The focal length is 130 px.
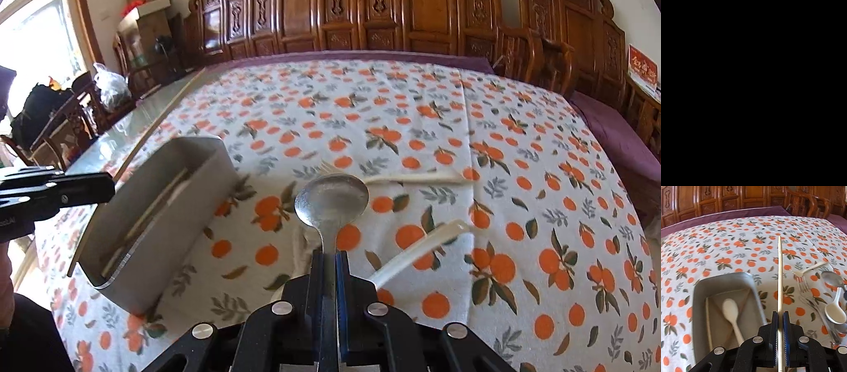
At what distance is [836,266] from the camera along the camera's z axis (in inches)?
13.27

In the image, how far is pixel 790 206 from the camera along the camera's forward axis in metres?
1.02

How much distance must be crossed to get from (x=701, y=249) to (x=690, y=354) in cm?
34.7

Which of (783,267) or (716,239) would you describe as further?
(716,239)

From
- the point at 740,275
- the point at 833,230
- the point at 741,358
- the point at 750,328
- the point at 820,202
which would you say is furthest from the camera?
the point at 820,202

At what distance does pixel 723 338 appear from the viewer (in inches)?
8.35

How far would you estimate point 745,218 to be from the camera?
0.61 metres

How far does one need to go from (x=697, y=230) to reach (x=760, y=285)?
472 millimetres

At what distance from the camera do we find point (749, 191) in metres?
1.03

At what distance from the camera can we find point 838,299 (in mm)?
238

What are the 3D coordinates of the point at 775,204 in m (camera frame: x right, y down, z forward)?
(0.184, -0.780, 1.130)

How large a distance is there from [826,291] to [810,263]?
4.27 inches

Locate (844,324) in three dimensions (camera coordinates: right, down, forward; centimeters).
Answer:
(18.7, 9.9, 20.0)

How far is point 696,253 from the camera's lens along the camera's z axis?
0.41 m

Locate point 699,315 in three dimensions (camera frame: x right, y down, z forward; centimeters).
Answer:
(-10.8, 6.6, 21.8)

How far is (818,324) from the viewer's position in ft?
0.71

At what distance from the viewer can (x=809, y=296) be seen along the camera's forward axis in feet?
0.87

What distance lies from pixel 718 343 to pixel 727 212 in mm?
1131

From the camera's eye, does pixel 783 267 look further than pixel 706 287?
Yes

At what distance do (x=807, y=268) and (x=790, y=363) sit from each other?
313 millimetres

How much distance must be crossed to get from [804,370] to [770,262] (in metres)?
0.29

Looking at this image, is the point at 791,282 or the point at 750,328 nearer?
the point at 750,328

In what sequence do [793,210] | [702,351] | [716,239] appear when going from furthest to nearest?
[793,210], [716,239], [702,351]
